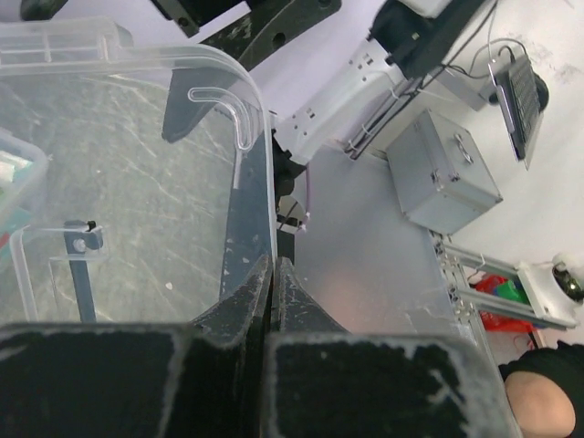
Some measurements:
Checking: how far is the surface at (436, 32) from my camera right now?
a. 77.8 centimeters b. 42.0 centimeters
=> b. 42.0 centimeters
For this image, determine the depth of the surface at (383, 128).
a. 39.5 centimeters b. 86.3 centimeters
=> b. 86.3 centimeters
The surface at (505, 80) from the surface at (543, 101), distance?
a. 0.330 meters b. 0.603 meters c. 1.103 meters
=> a. 0.330 meters
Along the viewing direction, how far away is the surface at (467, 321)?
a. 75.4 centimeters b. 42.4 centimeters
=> a. 75.4 centimeters
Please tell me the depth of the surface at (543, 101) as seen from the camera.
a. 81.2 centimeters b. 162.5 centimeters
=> a. 81.2 centimeters
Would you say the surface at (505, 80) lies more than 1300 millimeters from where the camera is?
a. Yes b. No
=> b. No
